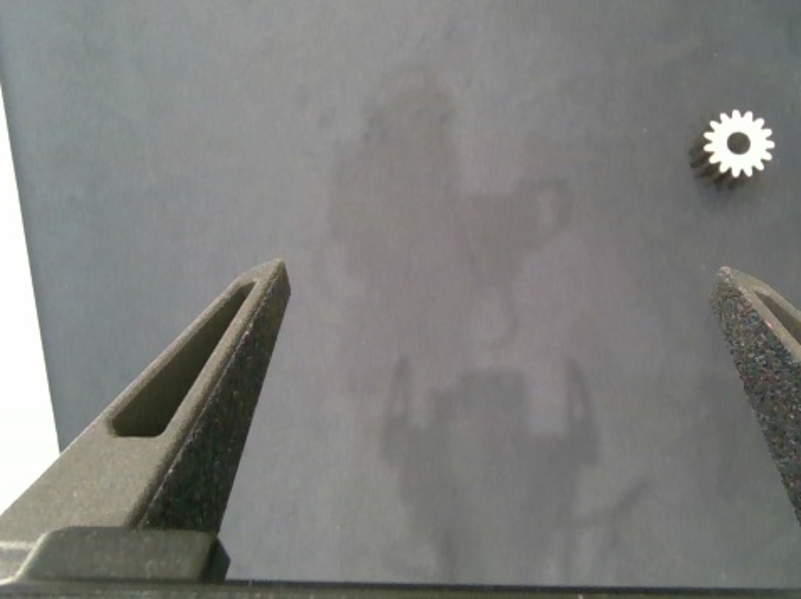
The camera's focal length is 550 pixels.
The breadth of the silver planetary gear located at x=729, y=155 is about 1.6in.
